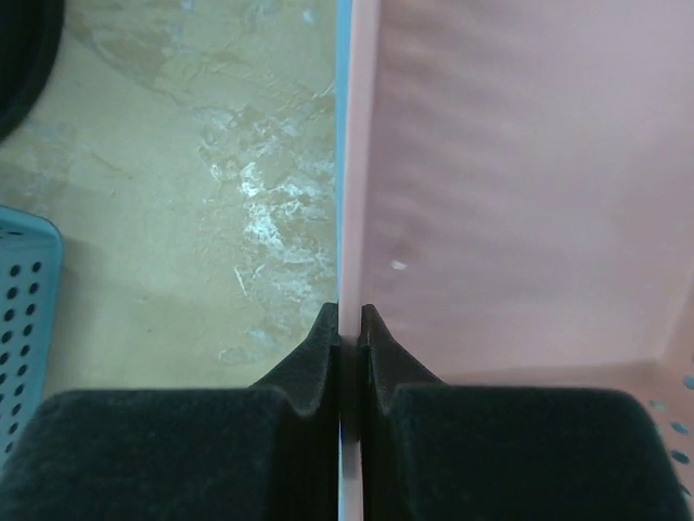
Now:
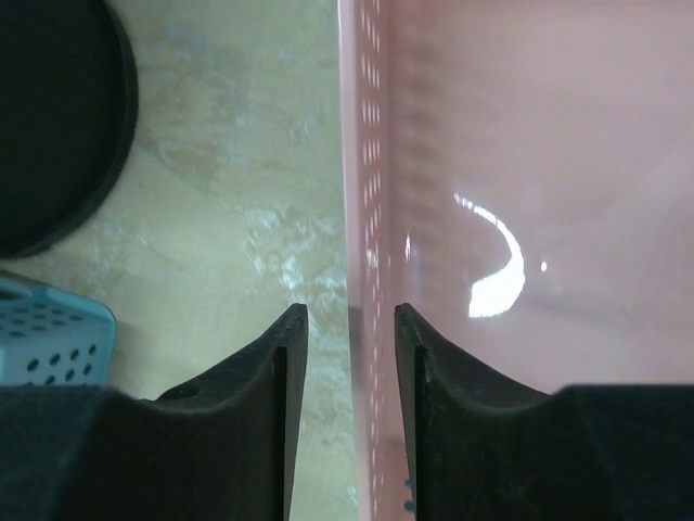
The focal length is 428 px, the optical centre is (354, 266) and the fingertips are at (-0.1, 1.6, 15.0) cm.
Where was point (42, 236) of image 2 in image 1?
out of view
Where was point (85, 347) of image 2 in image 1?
[28, 265]
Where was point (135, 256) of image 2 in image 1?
[77, 165]
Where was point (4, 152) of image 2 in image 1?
out of view
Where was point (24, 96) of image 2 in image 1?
out of view
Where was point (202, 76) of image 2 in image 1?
out of view
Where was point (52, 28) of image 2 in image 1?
out of view
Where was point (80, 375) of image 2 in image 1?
[26, 294]
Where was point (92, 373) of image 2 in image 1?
[40, 293]
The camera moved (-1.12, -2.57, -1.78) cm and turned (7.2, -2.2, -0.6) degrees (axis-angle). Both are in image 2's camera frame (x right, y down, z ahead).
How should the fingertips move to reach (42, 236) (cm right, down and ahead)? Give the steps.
In image 1: out of view, so can't triangulate
Depth ≈ 29.6 cm
Right of the camera ≈ -21.9 cm
Down from the camera ≈ -2.1 cm
Offset = (right, down, depth) − fingertips = (-21.9, -2.1, 29.6) − (-0.1, 1.6, 15.0) = (-21.8, -3.7, 14.6) cm
Between the fingers? no
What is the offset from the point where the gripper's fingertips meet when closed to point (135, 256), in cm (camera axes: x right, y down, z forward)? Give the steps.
In image 1: (77, 165)
Lens distortion: small
Without the rotation = (77, 165) rotated by (-7.2, 2.2, 0.6) degrees = (106, 219)
Parallax in y = 219 − 256 = -37 px
Pixels from centre = 219 − 266 = -47 px
Depth = (focal length × move down − pixels from centre × move ahead) ÷ parallax = (428 × (-2.57) − (-47) × (-1.78)) ÷ (-37) = (-1099.96 − 83.66) ÷ (-37) = -1183.62 ÷ (-37) = 32.0 cm
Right of the camera ≈ -16.6 cm
Down from the camera ≈ -0.7 cm
Offset = (right, down, depth) − fingertips = (-16.6, -0.7, 32.0) − (-0.1, 1.6, 15.0) = (-16.5, -2.3, 17.0) cm
Between the fingers? no
